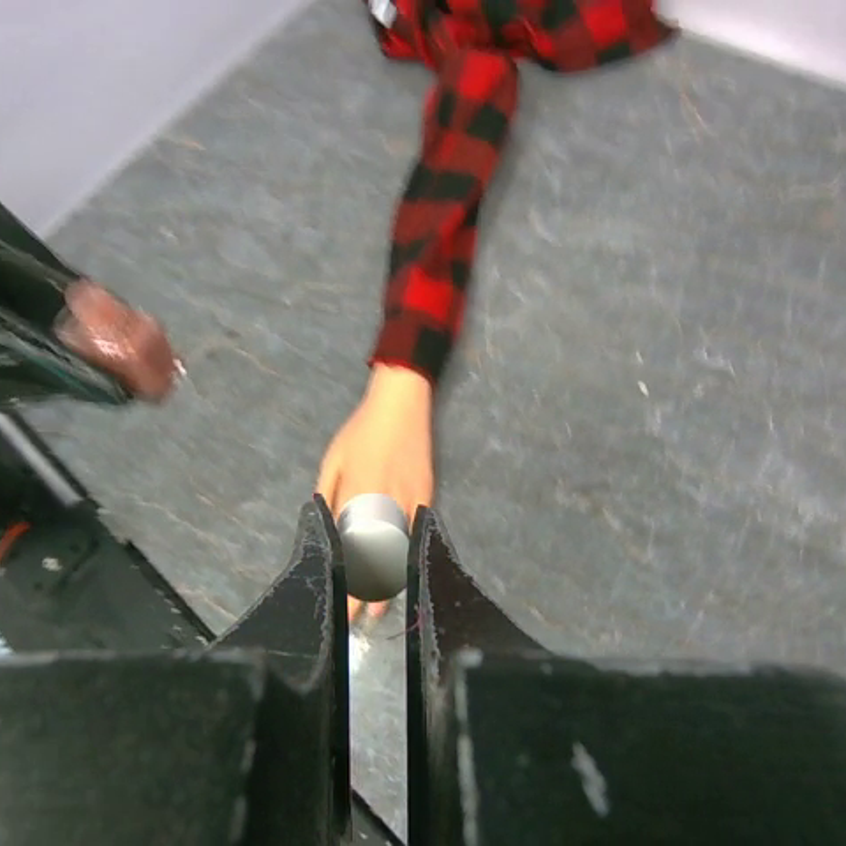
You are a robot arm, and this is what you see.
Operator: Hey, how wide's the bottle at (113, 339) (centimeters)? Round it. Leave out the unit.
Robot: 2
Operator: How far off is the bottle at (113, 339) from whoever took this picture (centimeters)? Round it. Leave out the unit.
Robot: 22
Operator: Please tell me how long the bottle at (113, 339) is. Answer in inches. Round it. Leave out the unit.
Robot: 2
